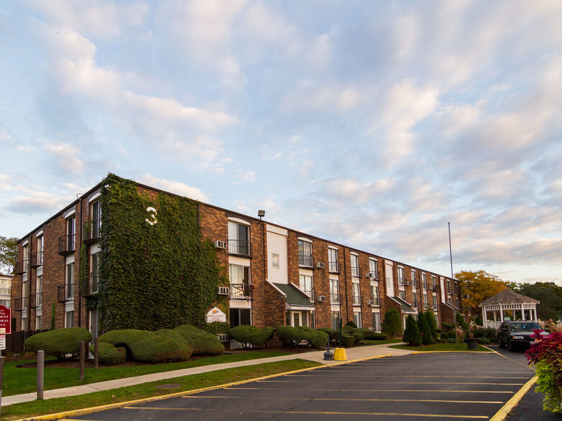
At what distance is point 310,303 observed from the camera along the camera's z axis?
32.2 metres

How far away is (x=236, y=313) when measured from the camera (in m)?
28.8

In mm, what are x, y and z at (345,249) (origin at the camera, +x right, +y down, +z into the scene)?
(5664, 3429, 41909)

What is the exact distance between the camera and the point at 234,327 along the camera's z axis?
27119 millimetres

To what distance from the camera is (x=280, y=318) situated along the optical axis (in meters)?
29.7

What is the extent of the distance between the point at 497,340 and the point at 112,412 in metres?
31.3

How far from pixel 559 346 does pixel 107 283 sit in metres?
19.2

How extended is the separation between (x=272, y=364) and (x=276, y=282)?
14041mm

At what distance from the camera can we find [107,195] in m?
23.3

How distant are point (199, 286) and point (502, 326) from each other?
19.1 m

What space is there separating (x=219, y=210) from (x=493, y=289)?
5646cm

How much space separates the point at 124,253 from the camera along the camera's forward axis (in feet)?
75.2

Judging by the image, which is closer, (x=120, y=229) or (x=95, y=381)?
(x=95, y=381)

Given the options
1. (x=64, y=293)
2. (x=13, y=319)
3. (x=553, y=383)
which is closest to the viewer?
(x=553, y=383)

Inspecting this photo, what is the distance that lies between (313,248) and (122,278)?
682 inches

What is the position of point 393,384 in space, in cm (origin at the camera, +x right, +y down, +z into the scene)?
(304, 471, 1296)

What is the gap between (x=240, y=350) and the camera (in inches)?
1011

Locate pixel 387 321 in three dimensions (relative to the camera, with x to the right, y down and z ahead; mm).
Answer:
(9465, 9870, 42738)

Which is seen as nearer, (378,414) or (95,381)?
(378,414)

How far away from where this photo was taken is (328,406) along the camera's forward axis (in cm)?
1006

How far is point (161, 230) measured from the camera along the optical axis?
24.8 metres

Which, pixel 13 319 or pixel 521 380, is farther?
pixel 13 319

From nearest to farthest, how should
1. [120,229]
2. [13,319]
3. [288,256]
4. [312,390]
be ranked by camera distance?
[312,390]
[120,229]
[288,256]
[13,319]
